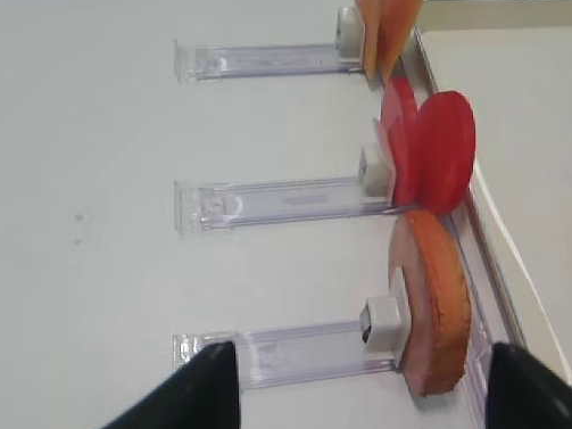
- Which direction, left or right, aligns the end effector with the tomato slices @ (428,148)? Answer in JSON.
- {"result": "right"}
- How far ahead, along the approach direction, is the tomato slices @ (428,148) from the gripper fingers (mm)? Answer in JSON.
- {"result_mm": 244}
